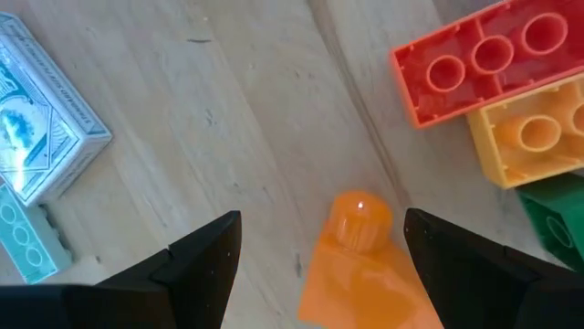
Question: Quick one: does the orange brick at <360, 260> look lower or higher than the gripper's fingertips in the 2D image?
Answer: Lower

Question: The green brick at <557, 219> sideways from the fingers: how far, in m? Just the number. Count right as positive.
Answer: 0.088

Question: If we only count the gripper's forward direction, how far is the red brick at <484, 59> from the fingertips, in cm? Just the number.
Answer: 1.5

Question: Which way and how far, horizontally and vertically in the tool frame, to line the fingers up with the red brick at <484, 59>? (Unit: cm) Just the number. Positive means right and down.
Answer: 5.7, -5.6

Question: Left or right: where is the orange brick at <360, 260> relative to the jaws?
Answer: right

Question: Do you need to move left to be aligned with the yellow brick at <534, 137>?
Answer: Nope

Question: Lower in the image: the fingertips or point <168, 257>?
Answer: Point <168, 257>

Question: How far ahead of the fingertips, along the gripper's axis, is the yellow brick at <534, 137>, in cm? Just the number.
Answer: 0.6

